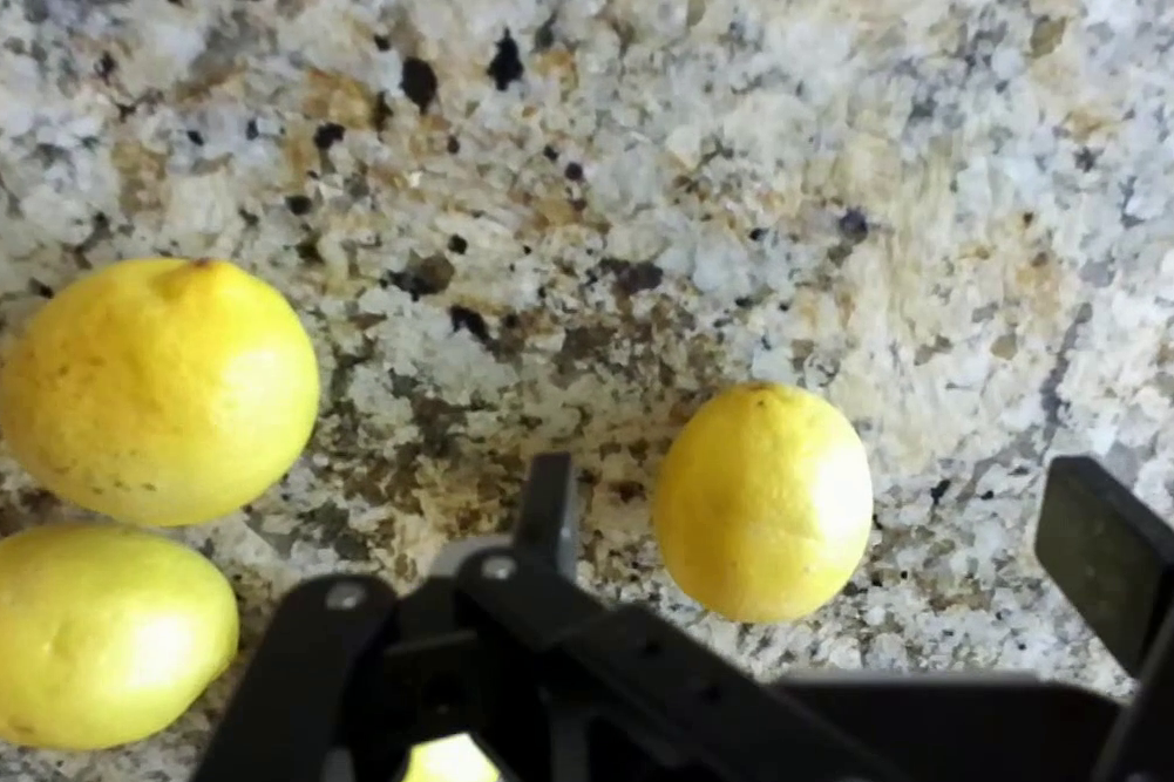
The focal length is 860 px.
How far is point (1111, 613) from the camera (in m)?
0.137
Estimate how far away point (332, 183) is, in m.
0.219
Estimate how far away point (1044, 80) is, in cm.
21.9
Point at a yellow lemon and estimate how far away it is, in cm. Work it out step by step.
Location: (86, 630)
Opposite edges: (82, 524), (82, 748)
Apparent span = 748 − 524 = 224 px
Physical span ≈ 5.6 cm
Distance = focal length × physical span / apparent span = 860 × 5.6 / 224 = 21.5 cm
